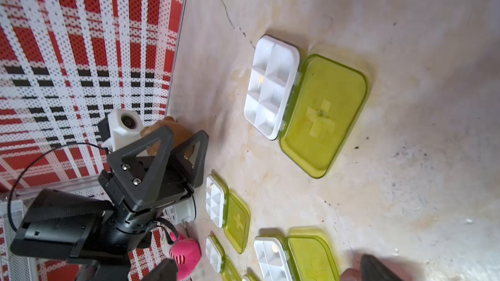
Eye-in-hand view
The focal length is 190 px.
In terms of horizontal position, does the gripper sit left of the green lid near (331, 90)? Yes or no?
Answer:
Yes.
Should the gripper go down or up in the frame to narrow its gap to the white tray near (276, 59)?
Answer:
up
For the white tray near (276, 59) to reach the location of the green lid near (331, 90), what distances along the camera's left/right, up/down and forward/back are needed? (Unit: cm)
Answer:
right by 4.9; down by 3.8; back by 2.1
